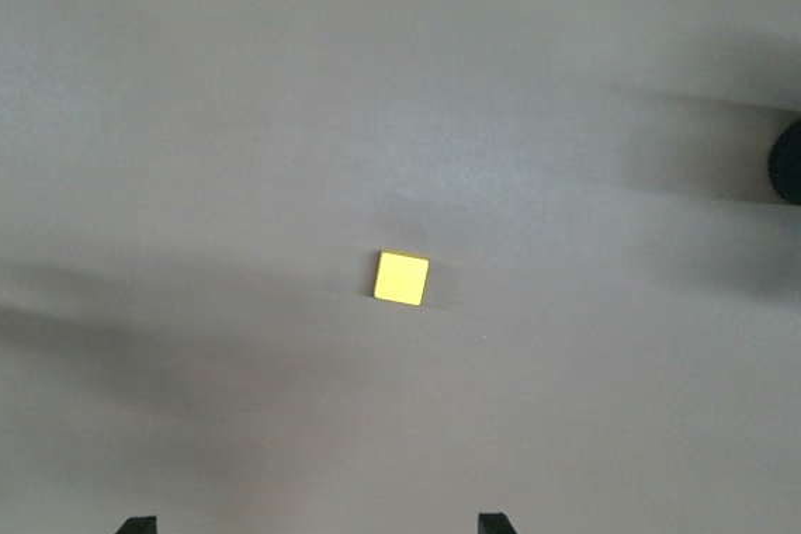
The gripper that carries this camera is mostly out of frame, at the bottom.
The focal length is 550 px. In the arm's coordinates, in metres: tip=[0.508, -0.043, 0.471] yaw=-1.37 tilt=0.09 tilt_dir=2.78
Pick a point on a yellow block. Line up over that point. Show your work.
Yellow block: pixel (401, 280)
Spot straight below the gripper: (360, 300)
Gap right in the picture ≈ 0.043 m
Gap up in the picture ≈ 0.028 m
Picture right, in the arm's axes = (cos(yaw), sin(yaw)) = (cos(-1.37), sin(-1.37)) = (0.199, -0.980)
Picture up, in the arm's axes = (-sin(yaw), cos(yaw)) = (0.980, 0.199)
Move = gap right × picture right + gap up × picture up = 0.043 × (0.199, -0.980) + 0.028 × (0.980, 0.199) = (0.036, -0.037) m
Target = tip + move = (0.508, -0.043) + (0.036, -0.037) = (0.544, -0.080) m
Length of the move = √(0.036² + (-0.037)²) = 0.052 m
Lined up already (within 0.02 m)? 0.052 ≥ 0.02, so no
